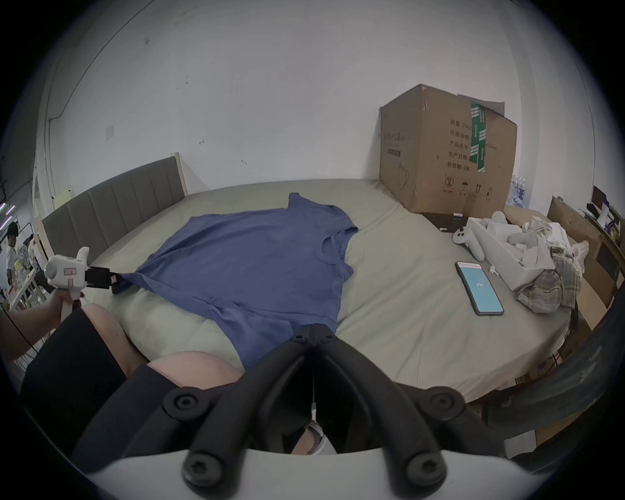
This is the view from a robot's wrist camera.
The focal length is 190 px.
| cardboard box pixel | [447, 152] |
| depth to the surface at [459, 179] | 0.54 m. |
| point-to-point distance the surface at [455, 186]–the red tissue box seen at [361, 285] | Not in the image. |
